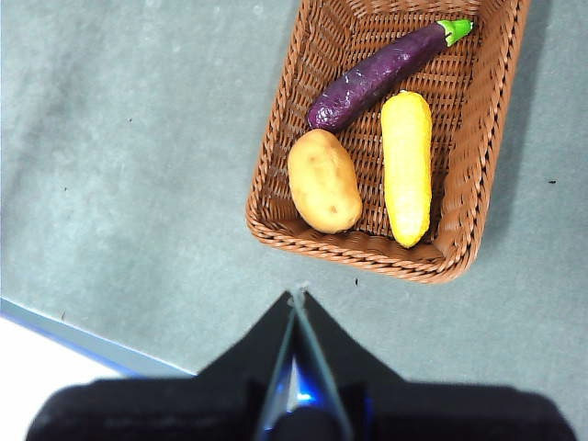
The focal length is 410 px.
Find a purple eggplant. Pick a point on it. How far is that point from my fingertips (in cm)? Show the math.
Where the fingertips would meet: at (300, 299), depth ≈ 13.4 cm
Purple eggplant: at (381, 74), depth ≈ 36.2 cm
Forward = object depth - fingertip depth = 36.2 - 13.4 = 22.8 cm
Right of the fingertips ≈ 7.0 cm
Down from the fingertips ≈ -15.2 cm
Distance = √(forward² + right² + down²) = √(22.8² + 7.0² + (-15.2)²) = 28.3 cm
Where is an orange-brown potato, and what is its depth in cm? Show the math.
Location: (323, 180)
Opposite edges: (311, 131), (334, 233)
Span in the image = √((334 - 311)² + (233 - 131)²) = 105 px
Physical span ≈ 8.9 cm
Distance from the camera = focal length · physical span / span in the image = 410 · 8.9 / 105 = 34.8 cm
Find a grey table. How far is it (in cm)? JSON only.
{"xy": [130, 165], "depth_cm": 49.2}
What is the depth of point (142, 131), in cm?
49.7
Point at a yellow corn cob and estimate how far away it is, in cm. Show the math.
Location: (406, 165)
Opposite edges: (405, 91), (411, 246)
Span in the image = √((411 - 405)² + (246 - 91)²) = 155 px
Physical span ≈ 13.0 cm
Distance from the camera = focal length · physical span / span in the image = 410 · 13.0 / 155 = 34.4 cm
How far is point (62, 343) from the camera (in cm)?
47.0
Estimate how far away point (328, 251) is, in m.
0.329
